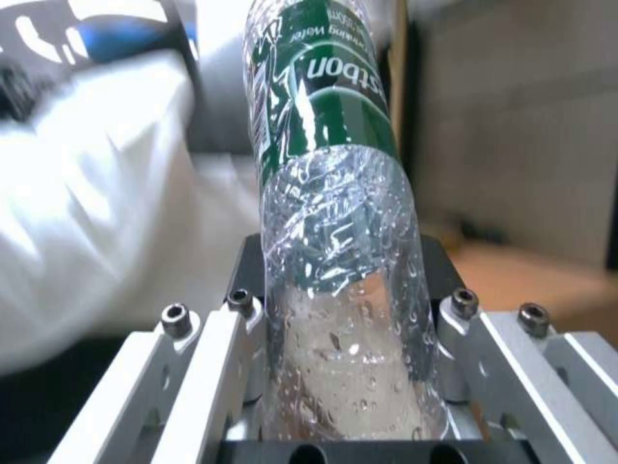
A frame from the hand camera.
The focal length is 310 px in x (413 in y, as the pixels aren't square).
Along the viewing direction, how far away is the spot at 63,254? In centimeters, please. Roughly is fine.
roughly 42 cm
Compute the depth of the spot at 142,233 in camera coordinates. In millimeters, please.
roughly 497 mm
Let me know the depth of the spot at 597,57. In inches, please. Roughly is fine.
roughly 15 in
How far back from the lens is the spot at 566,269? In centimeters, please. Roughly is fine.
roughly 42 cm
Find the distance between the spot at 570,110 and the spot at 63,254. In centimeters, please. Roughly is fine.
roughly 70 cm
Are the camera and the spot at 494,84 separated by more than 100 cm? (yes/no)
no
